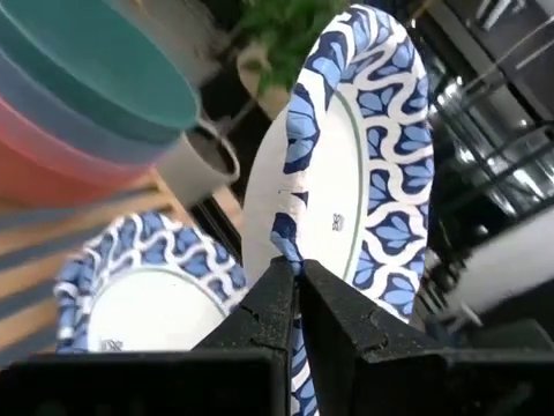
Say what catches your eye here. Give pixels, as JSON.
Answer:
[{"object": "patterned bowl", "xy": [358, 173]}]

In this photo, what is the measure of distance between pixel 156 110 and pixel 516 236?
4074 mm

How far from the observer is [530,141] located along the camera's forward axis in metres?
2.861

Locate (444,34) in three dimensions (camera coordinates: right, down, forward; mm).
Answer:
(1509, -1565, 3422)

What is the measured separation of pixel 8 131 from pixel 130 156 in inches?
2.49

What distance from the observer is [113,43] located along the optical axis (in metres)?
0.287

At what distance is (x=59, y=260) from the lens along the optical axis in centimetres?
26.6

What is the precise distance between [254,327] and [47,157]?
0.192 m

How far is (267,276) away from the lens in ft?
0.300

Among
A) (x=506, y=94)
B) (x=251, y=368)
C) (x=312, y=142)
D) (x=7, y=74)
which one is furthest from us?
(x=506, y=94)

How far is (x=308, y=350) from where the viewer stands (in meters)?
0.090

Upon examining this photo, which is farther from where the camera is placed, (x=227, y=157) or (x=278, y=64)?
(x=227, y=157)

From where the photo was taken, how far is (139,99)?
29.4cm

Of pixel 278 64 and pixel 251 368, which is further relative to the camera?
pixel 278 64

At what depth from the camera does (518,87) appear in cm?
330.2

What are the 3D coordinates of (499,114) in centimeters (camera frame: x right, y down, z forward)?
(192.3, -80.5, 330.8)

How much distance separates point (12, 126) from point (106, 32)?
133mm

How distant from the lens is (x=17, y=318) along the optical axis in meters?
0.221
